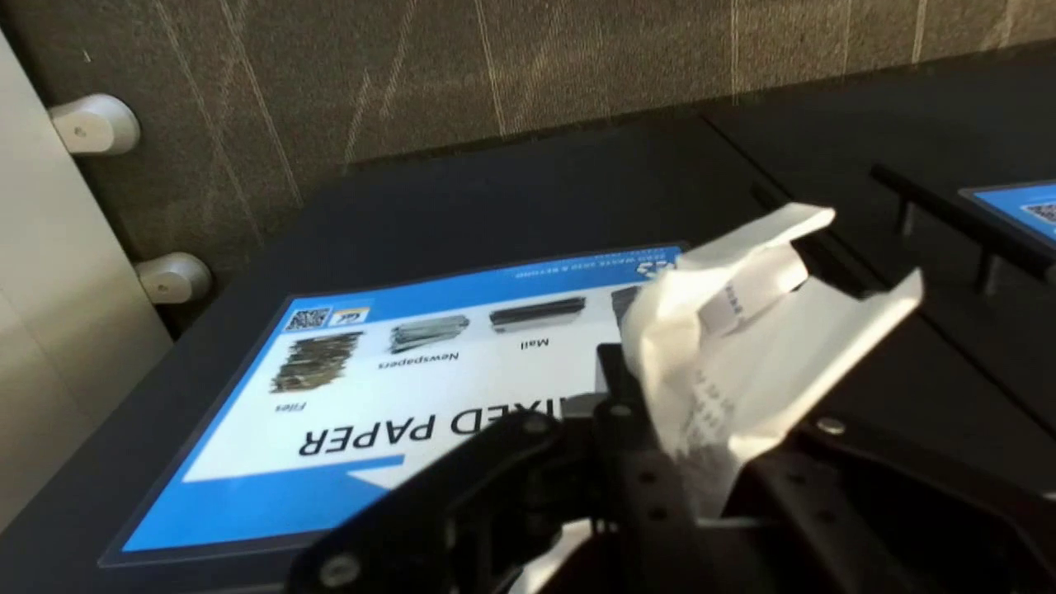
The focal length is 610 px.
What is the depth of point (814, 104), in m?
0.686
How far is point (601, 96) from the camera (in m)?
0.766
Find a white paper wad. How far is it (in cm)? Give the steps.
Pixel: (742, 343)
Endpoints: (675, 266), (817, 401)
Span in the image = √((817 − 675)² + (401 − 266)²) = 196 px
Real span ≈ 4.2 cm
Depth = focal length × real span ÷ span in the image = 610 × 4.2 ÷ 196 = 13.1 cm
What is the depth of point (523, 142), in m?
0.796
